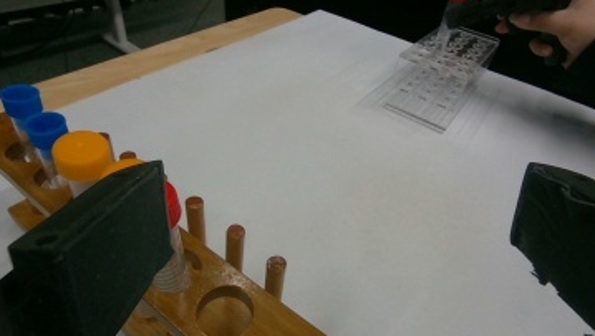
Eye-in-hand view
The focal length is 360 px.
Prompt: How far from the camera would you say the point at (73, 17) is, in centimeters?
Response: About 197.4 cm.

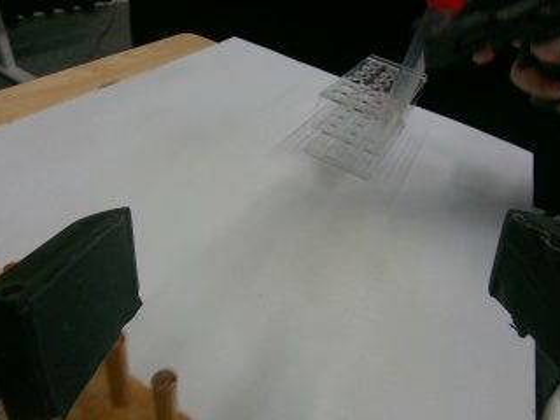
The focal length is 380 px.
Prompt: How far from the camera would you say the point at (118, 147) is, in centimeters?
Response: About 37.2 cm.

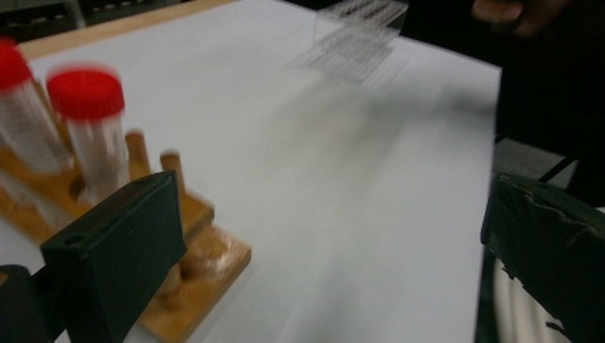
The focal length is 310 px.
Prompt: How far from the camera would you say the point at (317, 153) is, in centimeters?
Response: About 29.8 cm.

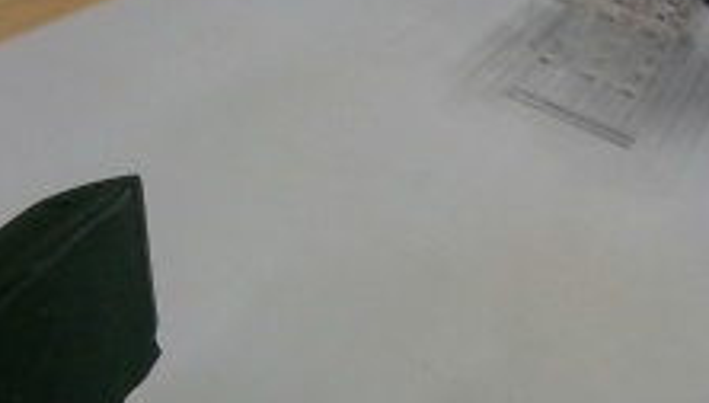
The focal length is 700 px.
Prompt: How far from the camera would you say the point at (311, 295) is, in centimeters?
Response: About 29.0 cm.

